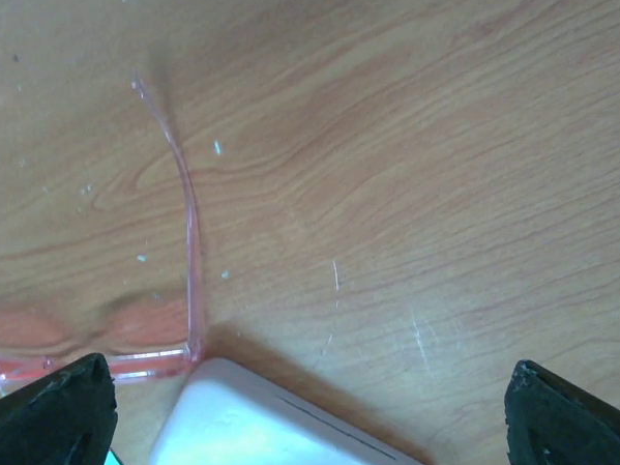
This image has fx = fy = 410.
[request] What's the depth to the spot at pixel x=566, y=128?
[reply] About 0.208 m.
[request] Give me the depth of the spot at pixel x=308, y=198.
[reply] About 0.216 m.
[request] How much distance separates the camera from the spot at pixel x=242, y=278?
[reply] About 0.224 m.
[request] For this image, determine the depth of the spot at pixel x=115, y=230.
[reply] About 0.222 m.
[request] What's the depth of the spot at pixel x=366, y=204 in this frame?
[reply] About 0.216 m.
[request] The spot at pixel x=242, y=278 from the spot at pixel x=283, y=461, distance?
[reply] About 0.096 m.
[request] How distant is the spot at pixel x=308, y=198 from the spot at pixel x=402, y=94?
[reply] About 0.071 m.
